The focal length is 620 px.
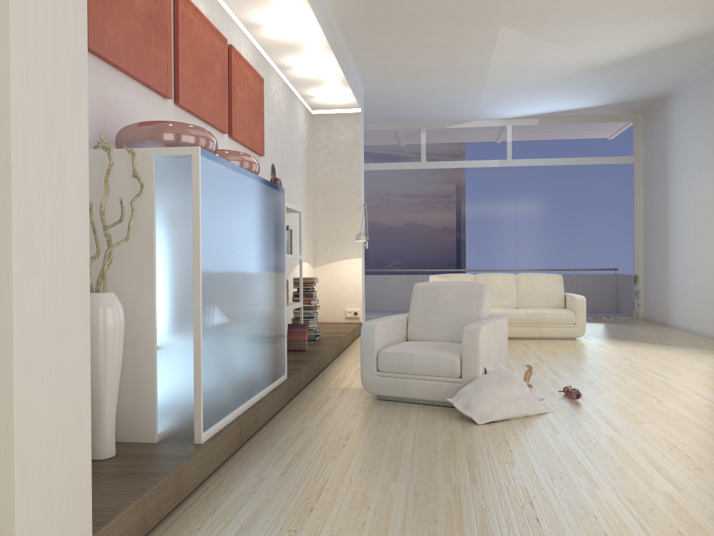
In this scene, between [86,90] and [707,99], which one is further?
[707,99]

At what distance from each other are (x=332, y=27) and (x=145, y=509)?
5.42m

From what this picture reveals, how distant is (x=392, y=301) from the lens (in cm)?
1255

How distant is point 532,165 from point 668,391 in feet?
22.8

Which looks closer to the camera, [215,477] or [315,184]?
[215,477]

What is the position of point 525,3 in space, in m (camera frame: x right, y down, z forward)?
(1.68, -2.63, 6.16)

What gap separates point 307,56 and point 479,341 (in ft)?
13.0

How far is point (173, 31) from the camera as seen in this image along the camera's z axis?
4.24 meters

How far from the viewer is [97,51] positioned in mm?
3206

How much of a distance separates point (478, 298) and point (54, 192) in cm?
361

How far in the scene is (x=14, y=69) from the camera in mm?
1580

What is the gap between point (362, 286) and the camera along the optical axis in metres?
9.01

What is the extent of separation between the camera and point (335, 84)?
303 inches

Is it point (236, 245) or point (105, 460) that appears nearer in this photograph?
point (105, 460)

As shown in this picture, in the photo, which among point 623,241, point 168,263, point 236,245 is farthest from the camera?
point 623,241

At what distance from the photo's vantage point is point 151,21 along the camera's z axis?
150 inches

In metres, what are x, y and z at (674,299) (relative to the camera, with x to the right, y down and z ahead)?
(4.82, 0.48, 9.39)

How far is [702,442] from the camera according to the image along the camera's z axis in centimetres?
343

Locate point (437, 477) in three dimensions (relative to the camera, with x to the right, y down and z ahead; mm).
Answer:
(378, 983, 2901)

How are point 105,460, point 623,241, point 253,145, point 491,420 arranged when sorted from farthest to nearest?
point 623,241
point 253,145
point 491,420
point 105,460

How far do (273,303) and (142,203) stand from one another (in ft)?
4.77

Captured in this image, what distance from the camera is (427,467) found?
304cm

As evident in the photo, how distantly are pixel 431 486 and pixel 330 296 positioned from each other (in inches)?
246
